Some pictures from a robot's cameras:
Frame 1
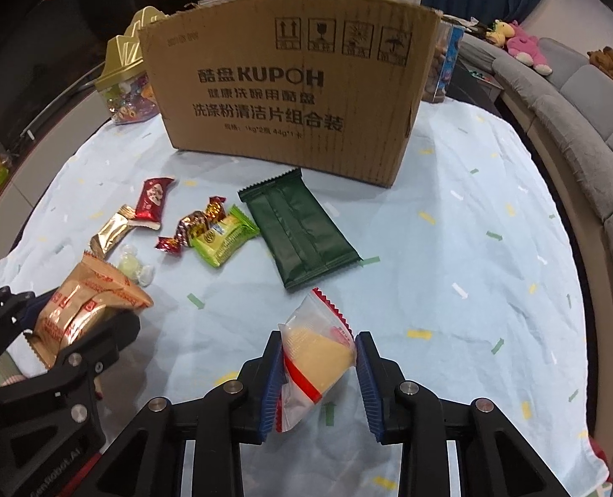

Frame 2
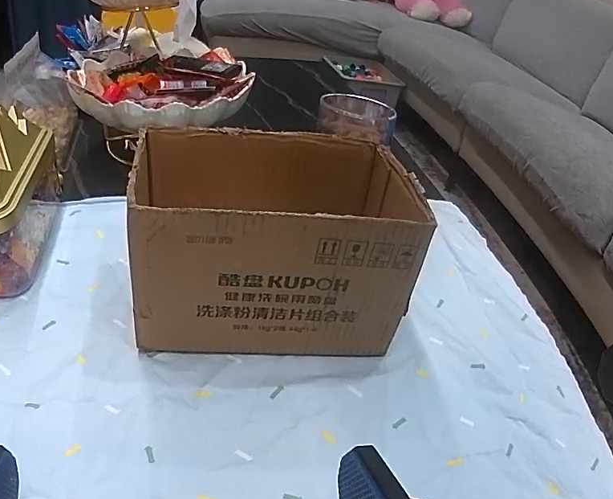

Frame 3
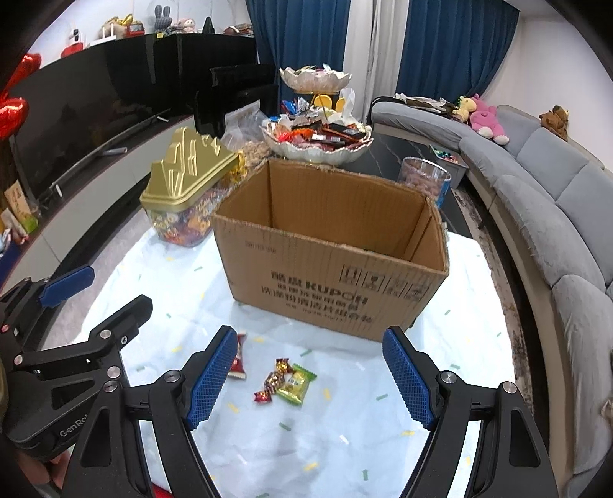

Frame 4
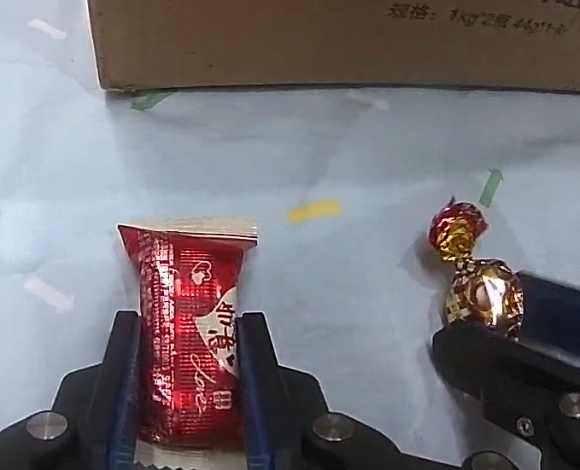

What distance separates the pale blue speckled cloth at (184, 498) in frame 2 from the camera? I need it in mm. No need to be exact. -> 309 mm
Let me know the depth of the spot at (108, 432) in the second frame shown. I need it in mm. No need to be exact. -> 338 mm
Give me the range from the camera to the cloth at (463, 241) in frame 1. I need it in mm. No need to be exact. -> 177 mm
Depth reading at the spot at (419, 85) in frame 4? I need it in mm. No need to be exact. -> 177 mm
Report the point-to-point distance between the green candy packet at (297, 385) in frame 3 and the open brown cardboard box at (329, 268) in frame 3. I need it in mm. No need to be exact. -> 139 mm
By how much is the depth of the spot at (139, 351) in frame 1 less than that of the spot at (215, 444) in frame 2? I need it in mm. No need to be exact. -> 213 mm
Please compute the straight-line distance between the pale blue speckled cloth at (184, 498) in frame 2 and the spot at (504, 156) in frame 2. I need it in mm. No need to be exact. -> 1239 mm
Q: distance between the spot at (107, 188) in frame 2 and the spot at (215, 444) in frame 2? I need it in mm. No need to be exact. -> 407 mm
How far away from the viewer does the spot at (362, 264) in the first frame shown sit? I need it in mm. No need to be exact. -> 169 mm
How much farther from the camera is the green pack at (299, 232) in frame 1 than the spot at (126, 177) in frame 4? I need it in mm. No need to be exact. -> 34 mm
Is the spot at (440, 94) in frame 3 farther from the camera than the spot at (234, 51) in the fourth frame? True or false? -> true
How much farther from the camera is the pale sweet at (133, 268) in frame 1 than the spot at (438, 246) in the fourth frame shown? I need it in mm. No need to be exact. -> 23 mm
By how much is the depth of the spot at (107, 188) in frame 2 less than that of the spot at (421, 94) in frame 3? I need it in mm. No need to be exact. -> 1215 mm
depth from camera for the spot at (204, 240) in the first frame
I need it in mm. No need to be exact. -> 173 mm
